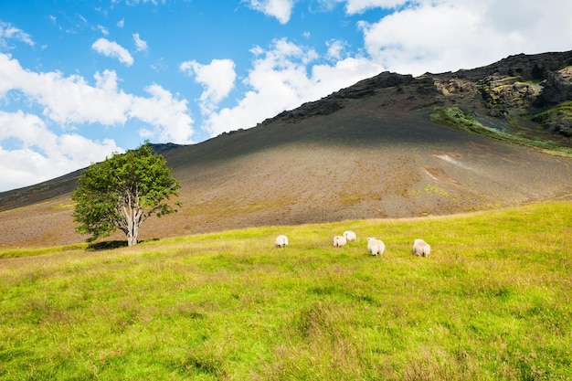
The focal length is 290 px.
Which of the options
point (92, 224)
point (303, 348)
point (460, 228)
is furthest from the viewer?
point (92, 224)

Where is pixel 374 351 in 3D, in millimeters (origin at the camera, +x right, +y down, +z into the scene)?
(2143, 3908, 6949)

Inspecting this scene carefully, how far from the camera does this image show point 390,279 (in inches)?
465

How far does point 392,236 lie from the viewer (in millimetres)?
24594

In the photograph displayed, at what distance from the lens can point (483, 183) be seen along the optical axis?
2936 inches

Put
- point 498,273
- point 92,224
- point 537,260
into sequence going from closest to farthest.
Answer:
point 498,273, point 537,260, point 92,224

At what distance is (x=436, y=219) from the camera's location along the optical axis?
3316cm

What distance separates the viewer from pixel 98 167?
128 feet

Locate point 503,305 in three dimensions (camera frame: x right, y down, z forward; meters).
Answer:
(6.53, 3.47, 8.61)

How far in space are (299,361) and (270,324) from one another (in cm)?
248

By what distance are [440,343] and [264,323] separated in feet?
15.9

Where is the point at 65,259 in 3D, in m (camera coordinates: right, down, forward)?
(-19.30, 5.99, 25.02)

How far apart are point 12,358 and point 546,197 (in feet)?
298

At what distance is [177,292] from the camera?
12.2 m

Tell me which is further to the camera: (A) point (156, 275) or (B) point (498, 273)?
(A) point (156, 275)

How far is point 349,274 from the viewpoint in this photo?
12562mm

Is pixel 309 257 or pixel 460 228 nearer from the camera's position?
pixel 309 257

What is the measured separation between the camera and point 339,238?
2080cm

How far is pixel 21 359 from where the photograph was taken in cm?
788

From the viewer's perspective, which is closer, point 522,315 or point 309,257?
point 522,315

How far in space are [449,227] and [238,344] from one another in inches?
985

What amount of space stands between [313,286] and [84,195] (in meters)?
39.1

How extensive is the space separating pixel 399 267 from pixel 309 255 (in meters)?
5.90
